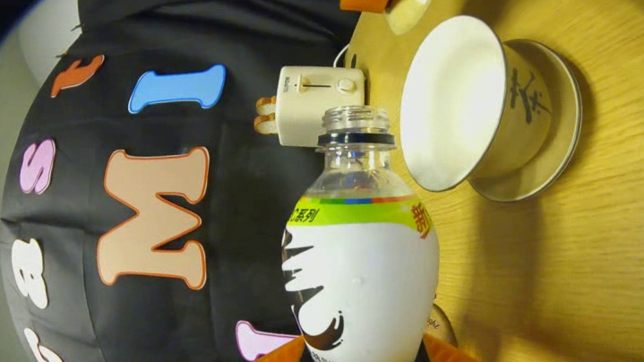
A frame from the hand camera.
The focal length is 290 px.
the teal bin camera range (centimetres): Teal bin not found.
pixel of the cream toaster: (318,103)
